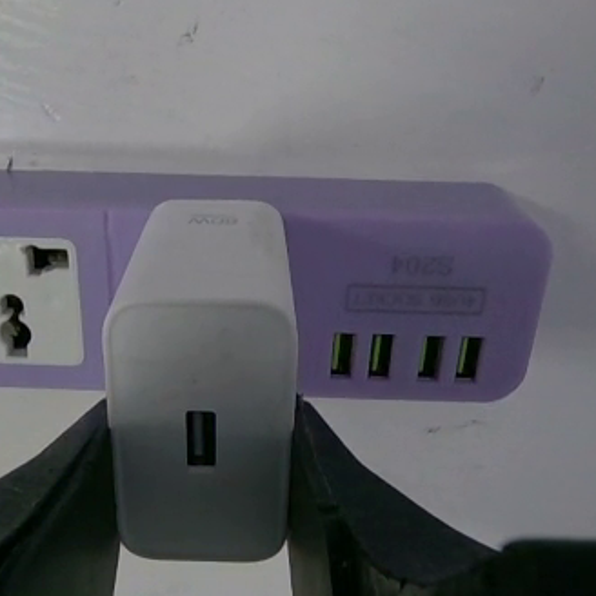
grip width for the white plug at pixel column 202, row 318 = 0.03 meters
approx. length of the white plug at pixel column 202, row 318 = 0.07 meters
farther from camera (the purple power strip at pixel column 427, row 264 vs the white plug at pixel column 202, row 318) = the purple power strip
